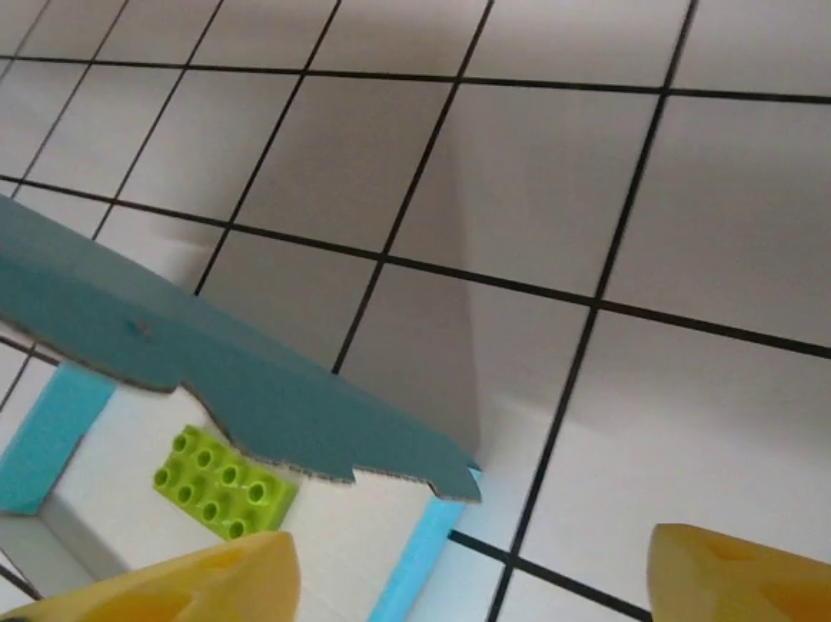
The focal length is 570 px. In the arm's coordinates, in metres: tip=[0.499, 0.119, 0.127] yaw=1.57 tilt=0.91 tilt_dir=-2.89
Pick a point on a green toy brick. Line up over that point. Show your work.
Green toy brick: at (226, 492)
Where the gripper would land: (568, 574)
Offset right in the picture ≈ -0.138 m
Offset up in the picture ≈ 0.034 m
Picture right, in the arm's axes = (cos(yaw), sin(yaw)) = (cos(1.57), sin(1.57)) = (0.001, 1.000)
Picture up, in the arm's axes = (-sin(yaw), cos(yaw)) = (-1.000, 0.001)
Move = offset right × picture right + offset up × picture up = -0.138 × (0.001, 1.000) + 0.034 × (-1.000, 0.001) = (-0.034, -0.138) m
Goal = tip + move = (0.499, 0.119) + (-0.034, -0.138) = (0.465, -0.019) m
Length of the move = √((-0.034)² + (-0.138)²) = 0.142 m
Lined up before moving (within 0.02 m)? 0.142 ≥ 0.02, so no
